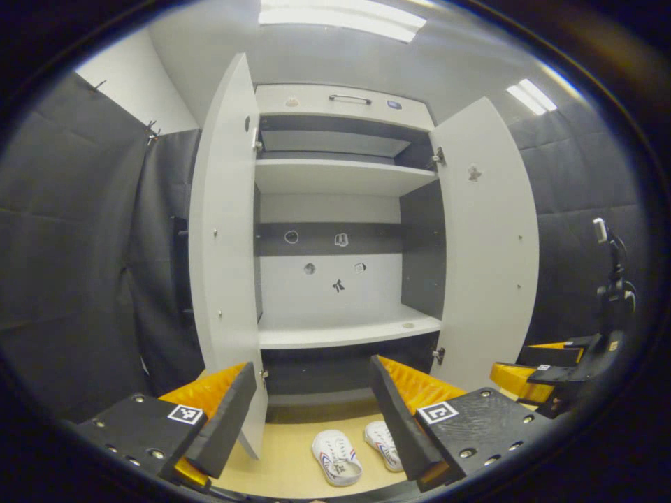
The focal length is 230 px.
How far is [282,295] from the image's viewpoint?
0.640m

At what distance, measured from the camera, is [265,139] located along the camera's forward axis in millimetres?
569

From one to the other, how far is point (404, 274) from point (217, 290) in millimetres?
616

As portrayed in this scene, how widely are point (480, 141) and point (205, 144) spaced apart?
1.629ft

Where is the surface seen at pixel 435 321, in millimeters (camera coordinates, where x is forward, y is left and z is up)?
(525, -271, -206)

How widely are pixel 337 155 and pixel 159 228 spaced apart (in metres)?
0.774

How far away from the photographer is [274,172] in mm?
486

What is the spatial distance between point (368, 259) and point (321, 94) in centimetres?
57.8

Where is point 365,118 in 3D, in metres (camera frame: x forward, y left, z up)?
(0.479, -0.087, 0.389)

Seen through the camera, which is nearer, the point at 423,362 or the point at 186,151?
the point at 423,362

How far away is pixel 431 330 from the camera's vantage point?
48.7cm

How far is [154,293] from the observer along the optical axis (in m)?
0.679

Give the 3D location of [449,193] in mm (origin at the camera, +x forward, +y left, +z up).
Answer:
(483, -283, 161)

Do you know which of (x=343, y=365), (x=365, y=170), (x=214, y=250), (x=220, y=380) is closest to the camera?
(x=220, y=380)

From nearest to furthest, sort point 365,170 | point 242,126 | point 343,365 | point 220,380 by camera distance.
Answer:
1. point 220,380
2. point 242,126
3. point 365,170
4. point 343,365

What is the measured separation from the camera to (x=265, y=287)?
24.70 inches

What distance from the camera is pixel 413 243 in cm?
66.3

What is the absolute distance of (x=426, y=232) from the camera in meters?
0.591

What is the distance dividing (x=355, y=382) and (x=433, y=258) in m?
0.443

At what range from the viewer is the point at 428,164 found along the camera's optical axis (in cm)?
54.2

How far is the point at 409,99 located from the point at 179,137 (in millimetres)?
1008

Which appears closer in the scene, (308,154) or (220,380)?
(220,380)

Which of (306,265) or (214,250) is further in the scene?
(306,265)
